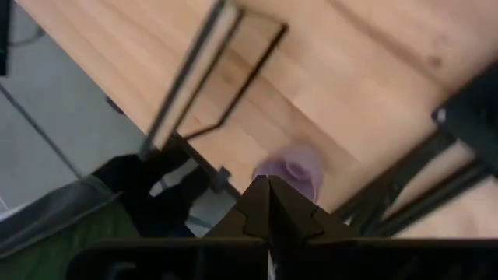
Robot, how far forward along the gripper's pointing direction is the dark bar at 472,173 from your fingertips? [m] Estimated 0.170 metres.
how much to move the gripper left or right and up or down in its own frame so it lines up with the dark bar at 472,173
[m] To line the gripper up with the dark bar at 472,173 in its own frame, it should move 0.256 metres right and 0.085 metres down.
